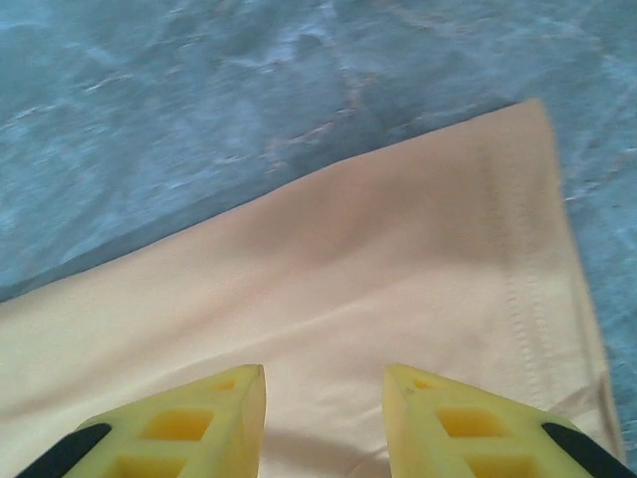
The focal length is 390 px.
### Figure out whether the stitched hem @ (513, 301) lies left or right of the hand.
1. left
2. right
2. right

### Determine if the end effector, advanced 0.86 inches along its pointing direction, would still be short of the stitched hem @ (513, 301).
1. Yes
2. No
1. Yes

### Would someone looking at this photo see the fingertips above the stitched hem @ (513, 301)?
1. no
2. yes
1. no

